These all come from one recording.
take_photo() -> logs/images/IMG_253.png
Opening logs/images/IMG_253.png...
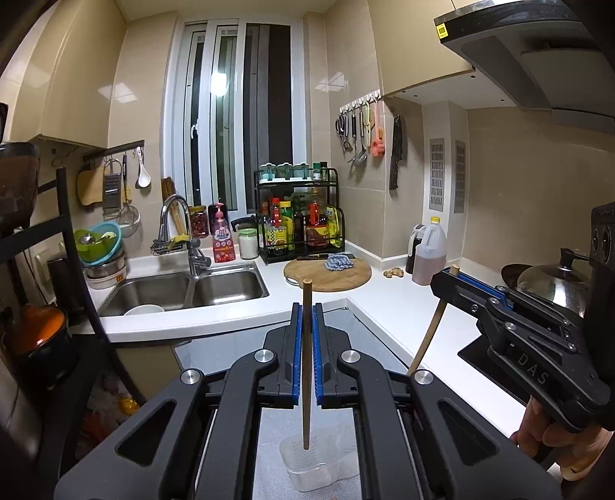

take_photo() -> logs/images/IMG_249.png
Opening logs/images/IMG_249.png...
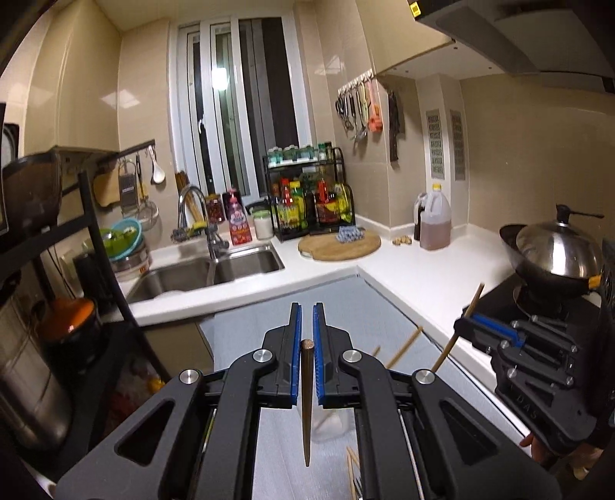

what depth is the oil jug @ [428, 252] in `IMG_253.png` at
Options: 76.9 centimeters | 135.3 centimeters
76.9 centimeters
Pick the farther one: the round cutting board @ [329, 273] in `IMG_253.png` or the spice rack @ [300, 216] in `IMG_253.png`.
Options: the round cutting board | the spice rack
the spice rack
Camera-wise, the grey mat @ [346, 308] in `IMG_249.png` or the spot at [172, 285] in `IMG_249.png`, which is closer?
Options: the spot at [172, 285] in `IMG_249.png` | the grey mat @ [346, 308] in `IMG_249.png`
the grey mat @ [346, 308] in `IMG_249.png`
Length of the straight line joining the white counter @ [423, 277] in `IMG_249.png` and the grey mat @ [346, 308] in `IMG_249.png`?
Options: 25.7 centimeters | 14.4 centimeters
25.7 centimeters
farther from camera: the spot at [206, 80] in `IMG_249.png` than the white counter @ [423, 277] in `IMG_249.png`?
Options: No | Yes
Yes
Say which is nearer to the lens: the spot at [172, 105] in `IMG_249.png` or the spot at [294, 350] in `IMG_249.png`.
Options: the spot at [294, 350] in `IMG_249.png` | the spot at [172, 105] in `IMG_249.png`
the spot at [294, 350] in `IMG_249.png`
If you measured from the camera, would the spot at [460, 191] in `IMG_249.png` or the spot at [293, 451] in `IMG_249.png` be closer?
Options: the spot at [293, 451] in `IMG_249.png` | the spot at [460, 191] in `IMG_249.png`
the spot at [293, 451] in `IMG_249.png`
